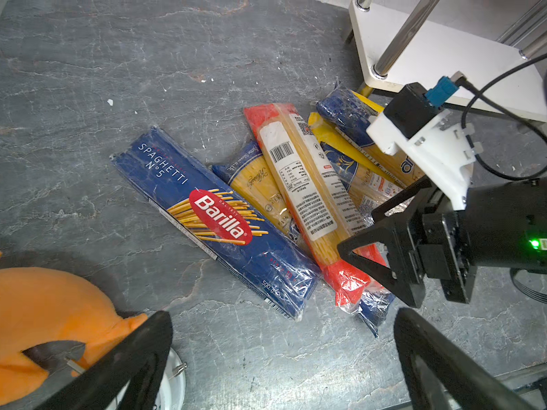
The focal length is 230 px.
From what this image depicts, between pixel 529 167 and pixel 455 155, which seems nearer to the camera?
pixel 455 155

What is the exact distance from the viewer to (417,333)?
80 millimetres

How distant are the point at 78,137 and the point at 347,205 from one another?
343mm

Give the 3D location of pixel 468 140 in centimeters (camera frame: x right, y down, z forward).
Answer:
(15.4, -4.8, 17.1)

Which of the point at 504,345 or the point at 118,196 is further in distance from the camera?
the point at 504,345

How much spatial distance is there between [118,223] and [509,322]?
57.4 centimetres

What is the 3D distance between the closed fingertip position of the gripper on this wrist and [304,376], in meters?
0.221

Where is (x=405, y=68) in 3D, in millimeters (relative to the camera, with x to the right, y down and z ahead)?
(236, -226, 386)

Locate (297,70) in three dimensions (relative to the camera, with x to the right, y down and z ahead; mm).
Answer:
(47, -235, 416)

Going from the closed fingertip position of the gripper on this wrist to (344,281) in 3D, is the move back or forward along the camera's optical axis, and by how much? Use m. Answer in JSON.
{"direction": "forward", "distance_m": 0.137}

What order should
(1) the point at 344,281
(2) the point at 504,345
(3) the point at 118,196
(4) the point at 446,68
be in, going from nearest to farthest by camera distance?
1. (1) the point at 344,281
2. (3) the point at 118,196
3. (2) the point at 504,345
4. (4) the point at 446,68

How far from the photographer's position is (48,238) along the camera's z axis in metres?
0.257

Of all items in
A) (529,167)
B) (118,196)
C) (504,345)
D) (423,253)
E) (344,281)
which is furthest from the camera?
(529,167)

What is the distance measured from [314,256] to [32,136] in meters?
0.356

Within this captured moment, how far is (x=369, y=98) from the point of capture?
43.7 centimetres

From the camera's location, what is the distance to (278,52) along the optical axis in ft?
1.373

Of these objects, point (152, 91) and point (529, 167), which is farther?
point (529, 167)

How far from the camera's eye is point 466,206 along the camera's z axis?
0.533 ft

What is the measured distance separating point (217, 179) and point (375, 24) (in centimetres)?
41.0

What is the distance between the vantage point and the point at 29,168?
10.75 inches

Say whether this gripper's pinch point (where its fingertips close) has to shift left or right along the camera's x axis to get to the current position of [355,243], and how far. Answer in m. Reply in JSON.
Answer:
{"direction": "right", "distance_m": 0.071}

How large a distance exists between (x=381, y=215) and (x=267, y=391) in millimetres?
222

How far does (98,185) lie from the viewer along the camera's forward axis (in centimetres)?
28.3

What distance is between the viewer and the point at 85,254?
0.852 feet

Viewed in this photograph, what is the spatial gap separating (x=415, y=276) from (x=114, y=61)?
17.72 inches

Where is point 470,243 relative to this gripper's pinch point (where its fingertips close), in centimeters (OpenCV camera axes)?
(13.8, -2.0, 6.4)

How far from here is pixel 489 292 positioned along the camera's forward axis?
1.174 feet
